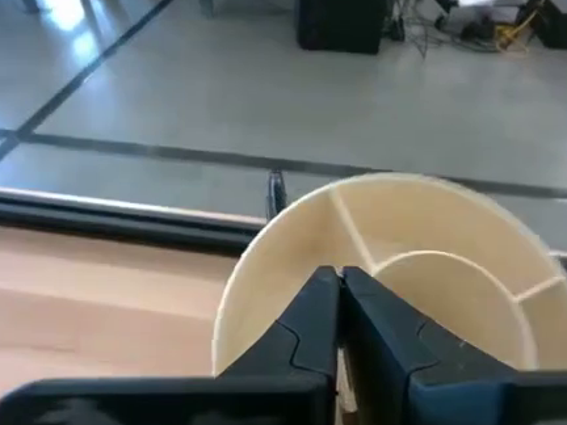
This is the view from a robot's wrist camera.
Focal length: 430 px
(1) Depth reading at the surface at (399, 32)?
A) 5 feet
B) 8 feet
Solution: B
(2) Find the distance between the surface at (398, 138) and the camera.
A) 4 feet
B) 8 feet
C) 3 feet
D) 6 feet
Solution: D
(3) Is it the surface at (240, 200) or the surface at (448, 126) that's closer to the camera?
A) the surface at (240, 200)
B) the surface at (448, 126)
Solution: A
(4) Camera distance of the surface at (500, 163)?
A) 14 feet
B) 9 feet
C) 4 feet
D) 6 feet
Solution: D
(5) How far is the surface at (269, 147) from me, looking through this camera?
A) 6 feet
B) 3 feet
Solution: A
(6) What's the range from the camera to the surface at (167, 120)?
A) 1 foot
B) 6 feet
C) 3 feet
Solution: B
